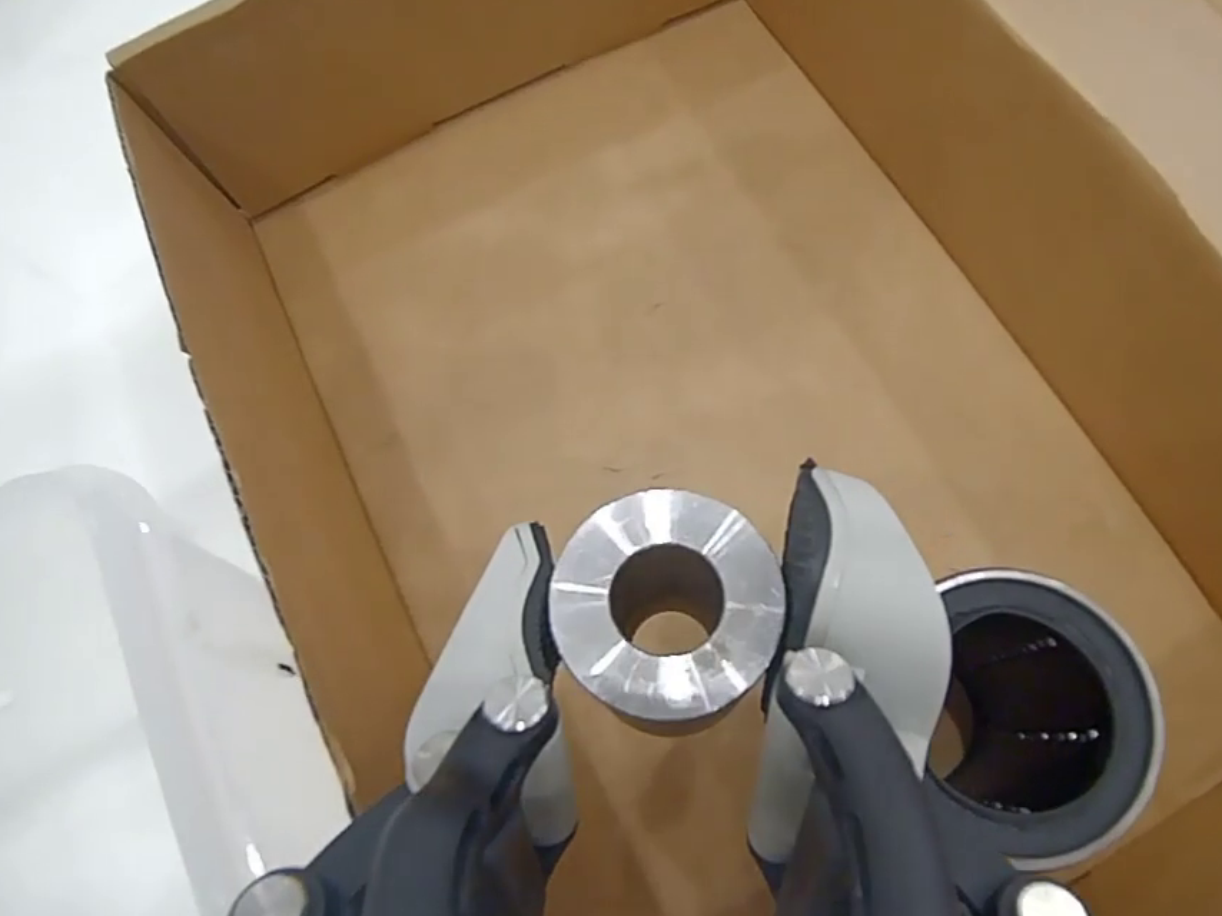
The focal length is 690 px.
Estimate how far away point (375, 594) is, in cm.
17.9
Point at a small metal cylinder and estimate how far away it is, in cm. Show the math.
Location: (595, 610)
Endpoints: (584, 523), (749, 688)
Span in the image = sqrt((749 - 584)**2 + (688 - 523)**2) = 233 px
Actual span ~ 3.7 cm
Distance from the camera = focal length * actual span / span in the image = 690 * 3.7 / 233 = 11.0 cm
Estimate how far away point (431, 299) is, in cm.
22.2
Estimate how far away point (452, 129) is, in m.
0.240
